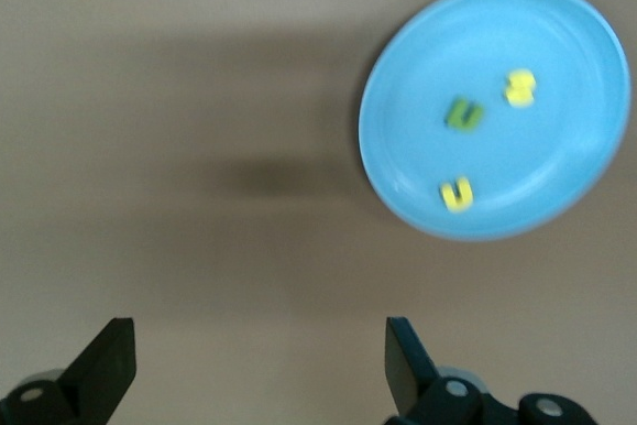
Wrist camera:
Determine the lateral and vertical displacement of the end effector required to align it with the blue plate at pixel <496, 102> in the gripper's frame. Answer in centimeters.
Shift 17.3 centimeters to the right and 9.6 centimeters up.

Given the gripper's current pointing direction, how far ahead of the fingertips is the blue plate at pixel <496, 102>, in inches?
6.9 inches or so.

